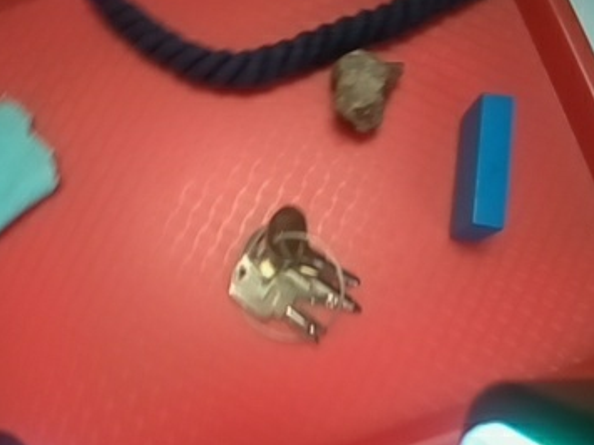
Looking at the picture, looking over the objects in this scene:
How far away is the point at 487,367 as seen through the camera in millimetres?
258

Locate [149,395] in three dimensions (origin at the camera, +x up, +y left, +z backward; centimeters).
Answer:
(-8.1, 6.9, -25.2)

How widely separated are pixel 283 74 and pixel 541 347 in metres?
0.181

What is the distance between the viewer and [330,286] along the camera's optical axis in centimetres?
26.1

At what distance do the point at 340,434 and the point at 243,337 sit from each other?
6.4 cm

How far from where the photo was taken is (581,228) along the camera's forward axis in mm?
274

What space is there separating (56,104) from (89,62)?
28 mm

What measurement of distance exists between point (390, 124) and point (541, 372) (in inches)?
5.50

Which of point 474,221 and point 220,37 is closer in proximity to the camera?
point 474,221

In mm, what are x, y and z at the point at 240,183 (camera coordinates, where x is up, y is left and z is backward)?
(20, 28, -275)

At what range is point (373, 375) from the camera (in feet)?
0.840

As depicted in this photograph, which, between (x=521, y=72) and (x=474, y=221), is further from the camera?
(x=521, y=72)

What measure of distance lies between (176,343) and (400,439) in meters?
0.113

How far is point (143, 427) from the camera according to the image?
249 mm

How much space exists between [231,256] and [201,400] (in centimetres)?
7.0

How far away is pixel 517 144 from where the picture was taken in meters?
0.282

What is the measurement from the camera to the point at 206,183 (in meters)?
0.275

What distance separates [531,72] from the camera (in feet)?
0.955

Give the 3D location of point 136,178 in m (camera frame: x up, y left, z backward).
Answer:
(0.023, 0.080, -0.275)

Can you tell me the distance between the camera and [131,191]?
10.76 inches
